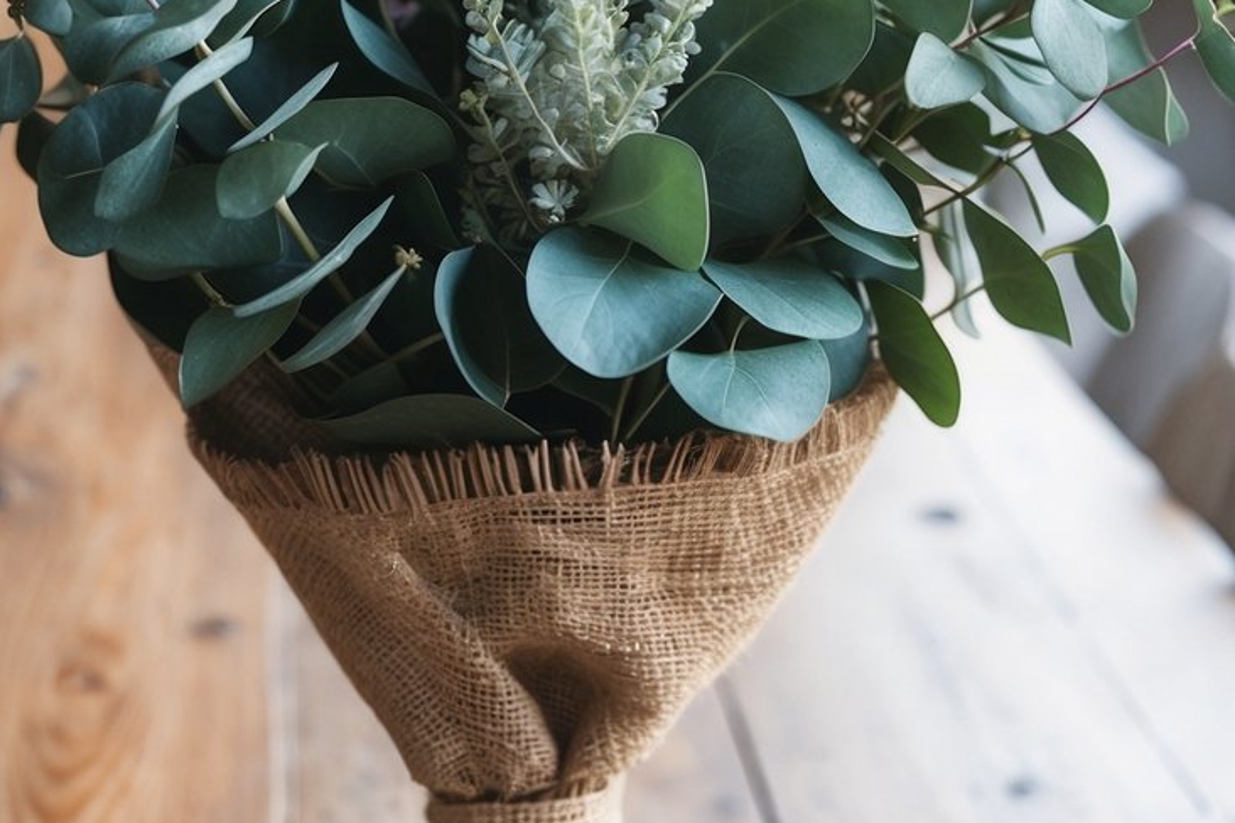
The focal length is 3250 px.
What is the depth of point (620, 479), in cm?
115.6
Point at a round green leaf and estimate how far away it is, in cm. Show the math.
Pixel: (613, 301)
Edge pixels: (527, 275), (699, 328)
Size in pixels = sqrt((699 - 527)^2 + (328 - 275)^2) = 180 px
Real size: about 6.1 cm
Depth = focal length * real size / size in pixels = 3250 * 6.1 / 180 = 110.1 cm
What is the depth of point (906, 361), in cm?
120.2
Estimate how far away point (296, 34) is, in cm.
119.0
